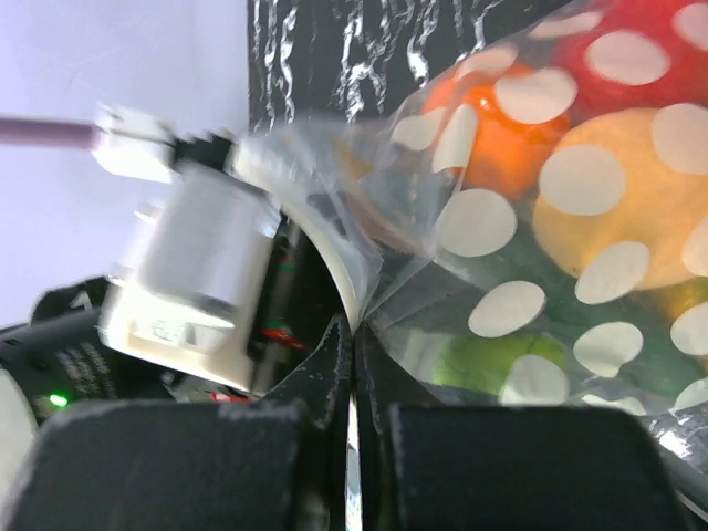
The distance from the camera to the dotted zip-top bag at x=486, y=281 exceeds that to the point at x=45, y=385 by 3.8 cm.
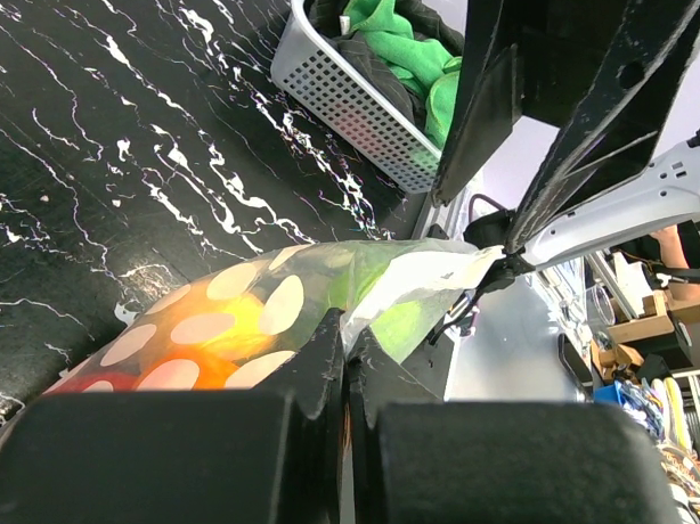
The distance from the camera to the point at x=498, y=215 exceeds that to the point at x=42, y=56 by 19.7 cm.
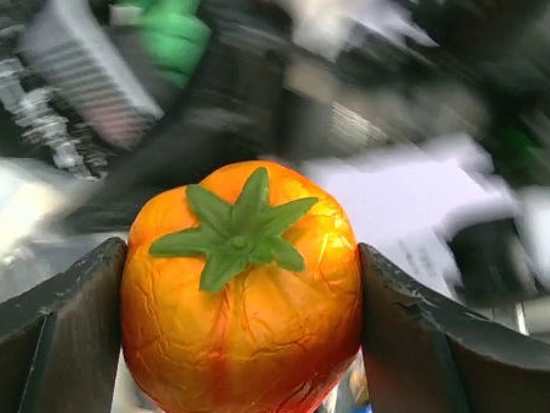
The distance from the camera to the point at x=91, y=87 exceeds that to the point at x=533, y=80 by 26.5 cm.
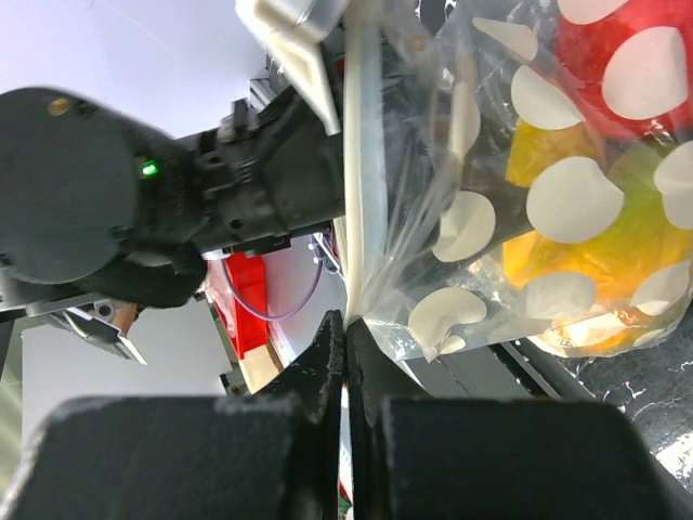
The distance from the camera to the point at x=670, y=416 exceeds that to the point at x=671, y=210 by 5.5 cm.
